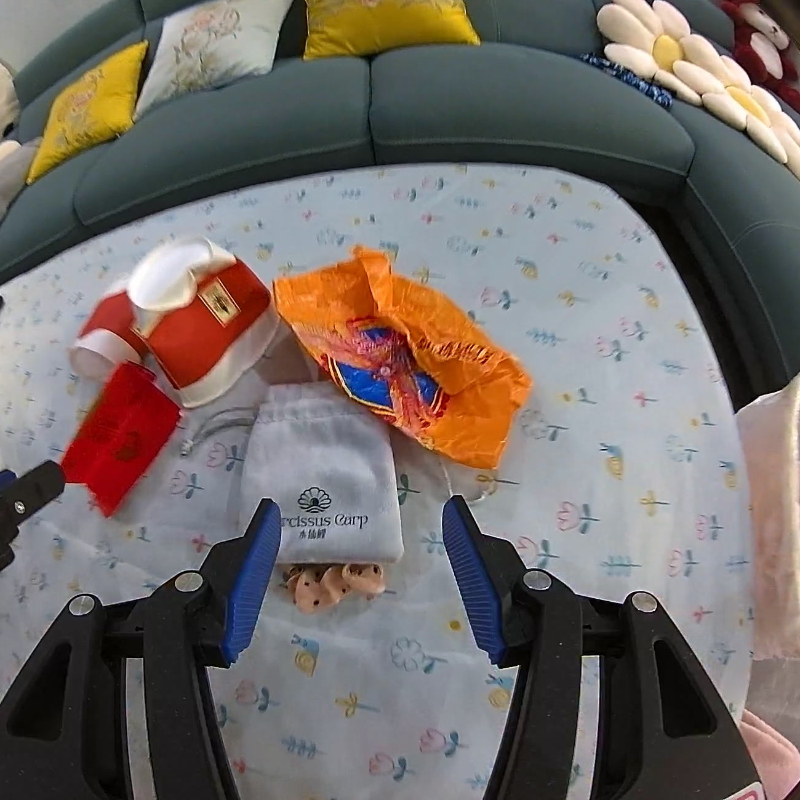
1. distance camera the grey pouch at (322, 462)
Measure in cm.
18.2cm
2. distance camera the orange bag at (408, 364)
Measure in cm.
20.4cm
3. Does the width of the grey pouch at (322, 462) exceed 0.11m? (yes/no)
no
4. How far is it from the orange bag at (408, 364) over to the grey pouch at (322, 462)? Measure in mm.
70mm
